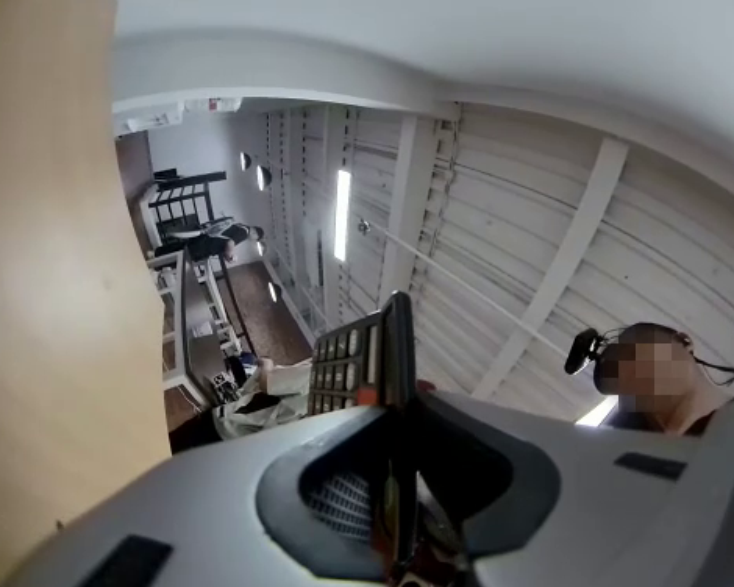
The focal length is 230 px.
the point at <408, 253> distance to camera:
2.82 meters
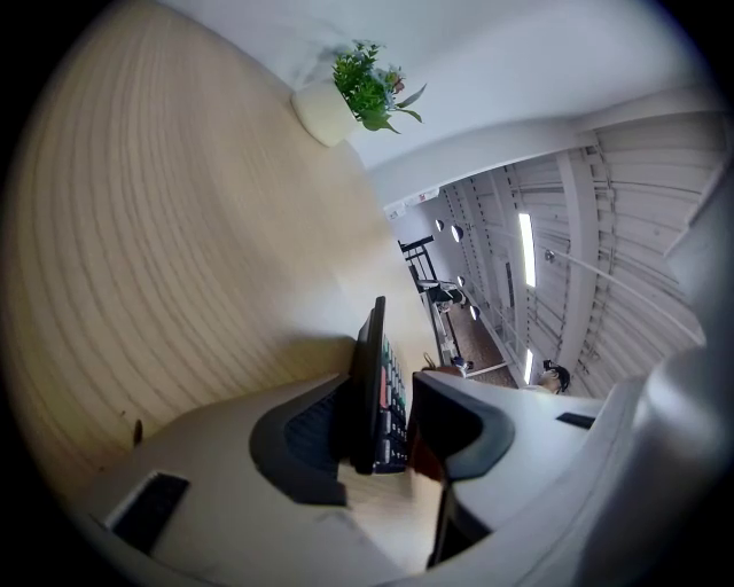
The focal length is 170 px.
the point at <484, 186> distance to camera:
3.56 meters
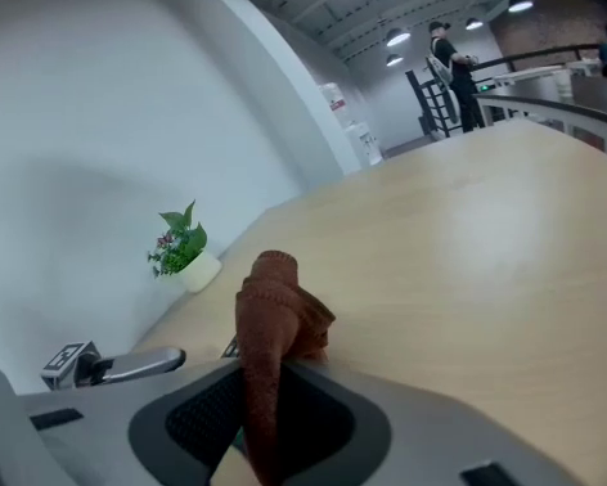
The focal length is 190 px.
the point at <358, 203> distance to camera:
0.45 meters
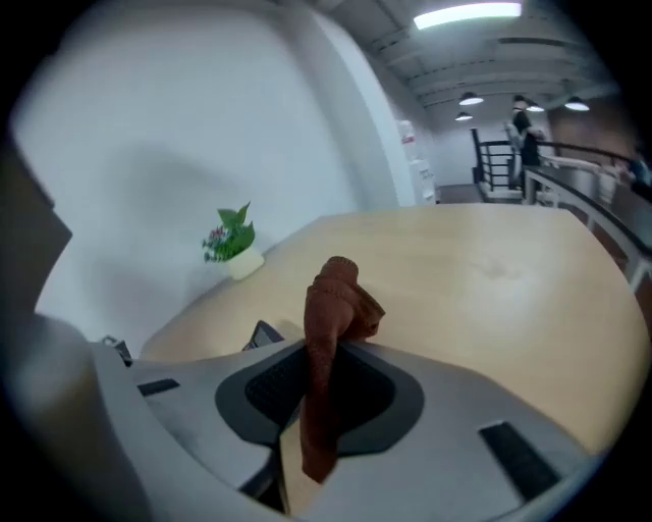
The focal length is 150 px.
the point at <185, 211> distance to camera:
0.42 meters
